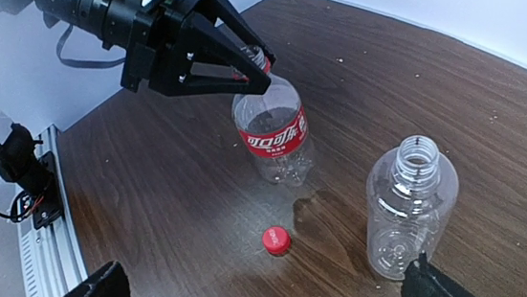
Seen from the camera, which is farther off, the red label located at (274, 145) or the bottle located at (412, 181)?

The red label.

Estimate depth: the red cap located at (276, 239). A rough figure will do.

34 cm.

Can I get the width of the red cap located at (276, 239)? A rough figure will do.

3 cm.

